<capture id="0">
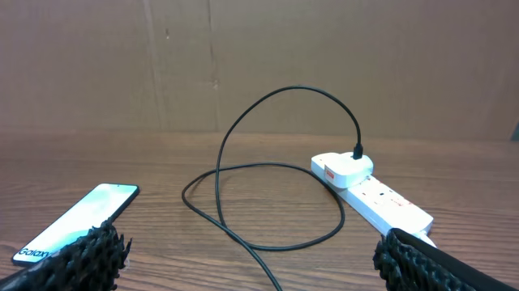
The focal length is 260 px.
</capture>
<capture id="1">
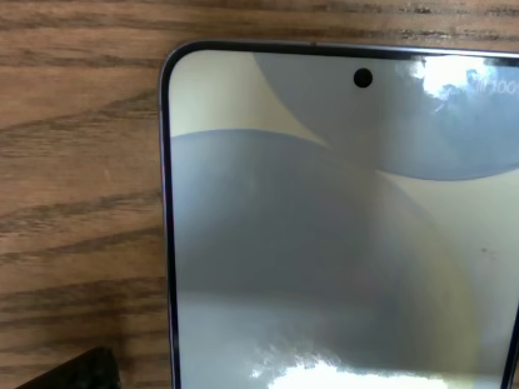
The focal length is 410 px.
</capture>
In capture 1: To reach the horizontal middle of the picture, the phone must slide left.
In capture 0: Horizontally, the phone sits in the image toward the left.
